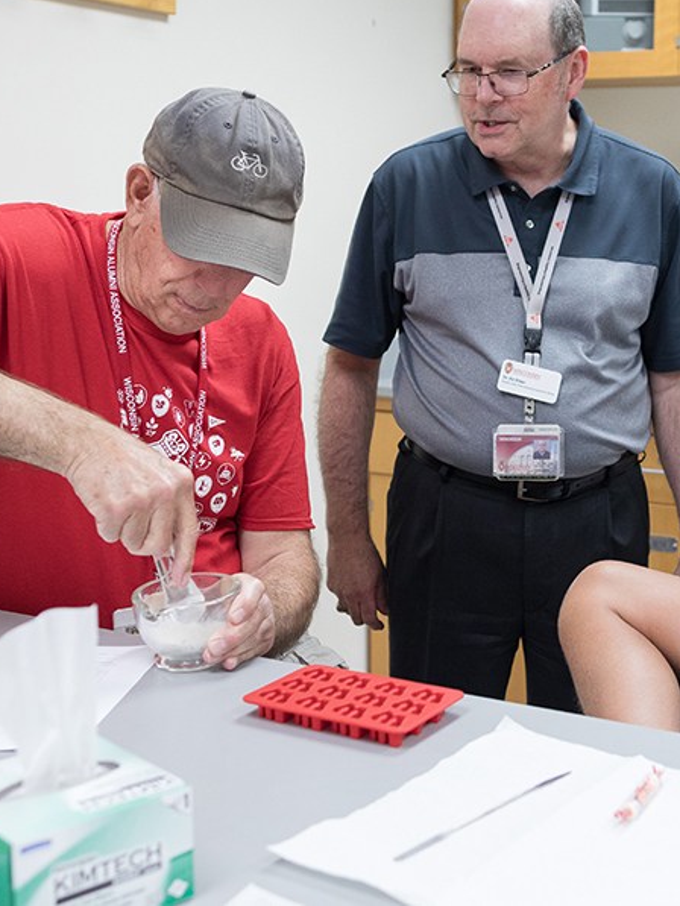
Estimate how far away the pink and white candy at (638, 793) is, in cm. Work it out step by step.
Edge pixels: (663, 769), (620, 821)
Actual size ≈ 4.9 cm
Size in pixels = sqrt((663 - 620)^2 + (821 - 769)^2) = 67 px
Focal length ≈ 1120 px
Distance = focal length * actual size / size in pixels = 1120 * 4.9 / 67 = 81.9 cm
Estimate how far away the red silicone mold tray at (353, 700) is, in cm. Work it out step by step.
Edge pixels: (244, 700), (463, 693)
Actual size ≈ 18.7 cm
Size in pixels = sqrt((463 - 244)^2 + (700 - 693)^2) = 219 px
Distance = focal length * actual size / size in pixels = 1120 * 18.7 / 219 = 95.6 cm
